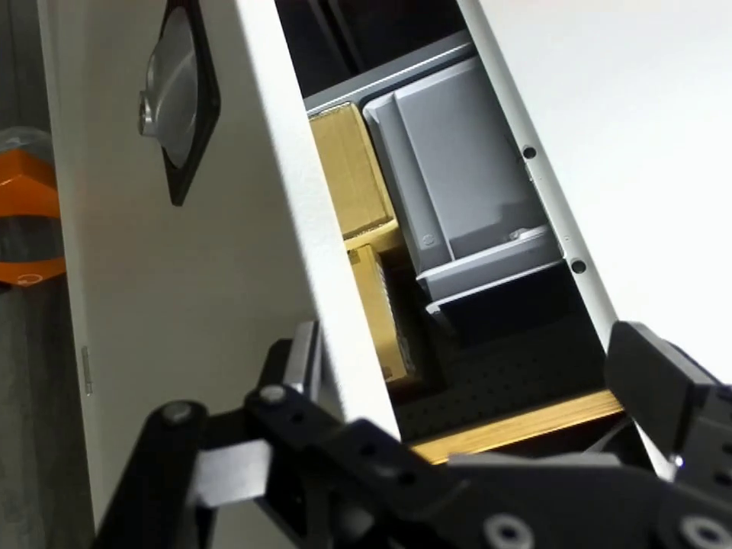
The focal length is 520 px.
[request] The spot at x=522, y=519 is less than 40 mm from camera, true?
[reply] no
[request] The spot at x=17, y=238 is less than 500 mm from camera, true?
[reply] no
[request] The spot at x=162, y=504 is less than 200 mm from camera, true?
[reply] yes
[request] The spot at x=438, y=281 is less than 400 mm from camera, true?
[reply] no
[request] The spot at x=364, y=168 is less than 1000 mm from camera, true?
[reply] yes
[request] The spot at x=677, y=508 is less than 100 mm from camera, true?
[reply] yes
